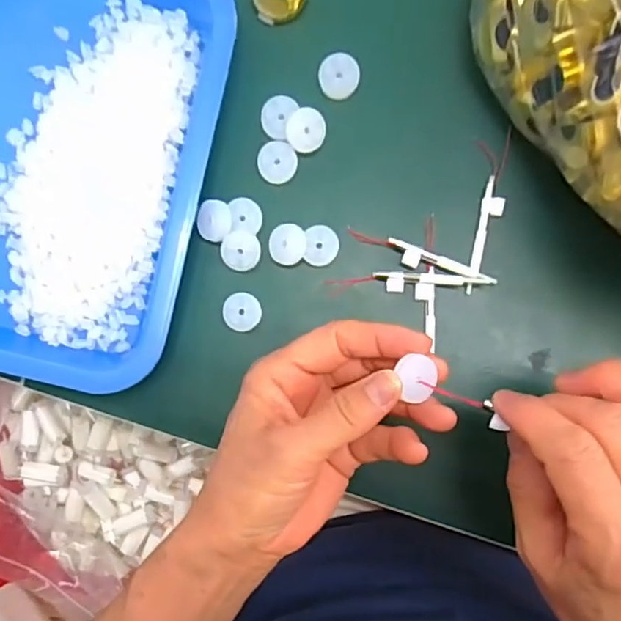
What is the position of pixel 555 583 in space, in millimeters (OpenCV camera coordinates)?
(99, 111, 221)

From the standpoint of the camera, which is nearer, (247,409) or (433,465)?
(247,409)

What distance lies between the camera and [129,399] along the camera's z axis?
31.9 centimetres

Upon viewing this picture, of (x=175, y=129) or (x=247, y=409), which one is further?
(x=175, y=129)

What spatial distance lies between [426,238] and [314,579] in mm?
233

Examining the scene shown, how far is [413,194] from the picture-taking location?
32.3 centimetres

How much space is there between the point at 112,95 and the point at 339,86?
0.119 m

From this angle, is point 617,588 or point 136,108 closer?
point 617,588

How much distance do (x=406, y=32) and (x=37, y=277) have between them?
23.4 centimetres

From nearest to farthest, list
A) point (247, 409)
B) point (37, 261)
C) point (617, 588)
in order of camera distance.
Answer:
1. point (617, 588)
2. point (247, 409)
3. point (37, 261)

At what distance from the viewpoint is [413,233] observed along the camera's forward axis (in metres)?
0.318

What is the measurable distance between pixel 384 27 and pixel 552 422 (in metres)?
0.226

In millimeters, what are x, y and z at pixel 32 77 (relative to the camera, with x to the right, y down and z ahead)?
(-149, -121, 328)

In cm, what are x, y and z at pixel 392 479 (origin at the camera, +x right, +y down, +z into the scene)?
(4.8, 9.9, 32.4)

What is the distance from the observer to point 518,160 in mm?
321

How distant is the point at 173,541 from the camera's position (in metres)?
0.253

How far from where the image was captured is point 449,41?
0.328 m

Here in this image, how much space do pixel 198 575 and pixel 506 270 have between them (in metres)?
0.221

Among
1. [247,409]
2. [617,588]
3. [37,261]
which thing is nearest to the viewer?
[617,588]

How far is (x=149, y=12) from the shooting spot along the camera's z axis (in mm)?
332

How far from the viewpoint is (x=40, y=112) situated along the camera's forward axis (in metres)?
0.326

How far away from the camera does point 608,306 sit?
0.321 meters

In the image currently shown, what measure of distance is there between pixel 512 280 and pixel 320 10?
6.84 inches
